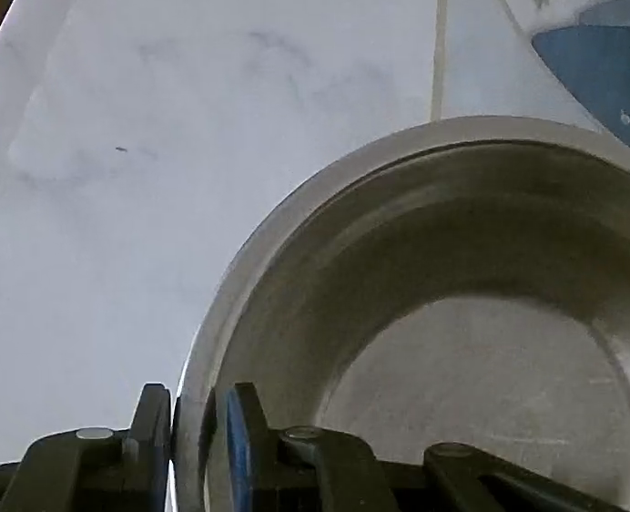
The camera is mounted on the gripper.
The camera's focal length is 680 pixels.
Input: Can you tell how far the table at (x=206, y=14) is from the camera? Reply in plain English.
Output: The table at (x=206, y=14) sits about 28.1 cm away.
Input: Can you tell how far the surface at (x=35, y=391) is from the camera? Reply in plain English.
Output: The surface at (x=35, y=391) sits about 21.6 cm away.
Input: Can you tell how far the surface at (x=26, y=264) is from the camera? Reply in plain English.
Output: The surface at (x=26, y=264) sits about 23.3 cm away.
